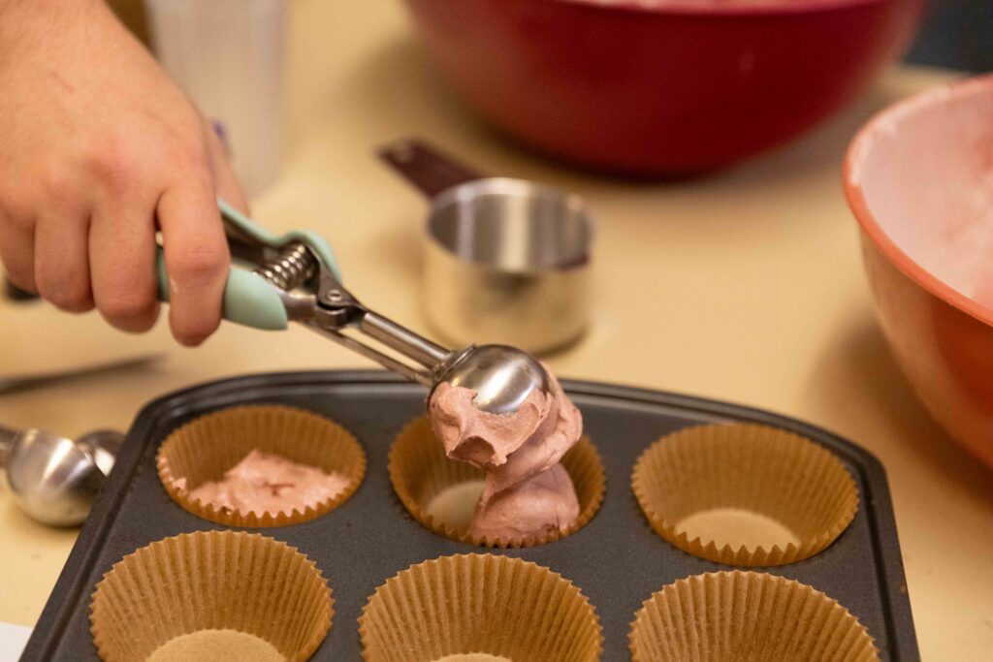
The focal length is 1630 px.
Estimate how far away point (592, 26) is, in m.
0.62
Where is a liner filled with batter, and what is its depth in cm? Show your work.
Location: (466, 487)
Endpoints: (389, 477), (597, 506)
Size in pixels = √((597 − 389)² + (506 − 477)²) = 210 px
Actual size ≈ 6.8 cm
Depth = focal length × actual size ÷ size in pixels = 1630 × 6.8 ÷ 210 = 52.8 cm
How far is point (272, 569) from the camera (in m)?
0.48
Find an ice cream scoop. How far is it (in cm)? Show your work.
Location: (352, 323)
Endpoints: (161, 251), (545, 394)
Size in pixels = √((545 − 161)² + (394 − 251)²) = 410 px
Actual size ≈ 12.6 cm
Depth = focal length × actual size ÷ size in pixels = 1630 × 12.6 ÷ 410 = 50.1 cm
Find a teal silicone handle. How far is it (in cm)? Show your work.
Location: (250, 285)
Endpoints: (159, 299), (332, 251)
Size in pixels = √((332 − 159)² + (299 − 251)²) = 180 px
Actual size ≈ 5.5 cm
Depth = focal length × actual size ÷ size in pixels = 1630 × 5.5 ÷ 180 = 49.8 cm
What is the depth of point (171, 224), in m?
0.49
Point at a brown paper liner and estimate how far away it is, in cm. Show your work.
Location: (745, 488)
Endpoints: (633, 476), (856, 503)
Size in pixels = √((856 − 633)² + (503 − 476)²) = 225 px
Actual size ≈ 7.3 cm
Depth = focal length × actual size ÷ size in pixels = 1630 × 7.3 ÷ 225 = 52.9 cm
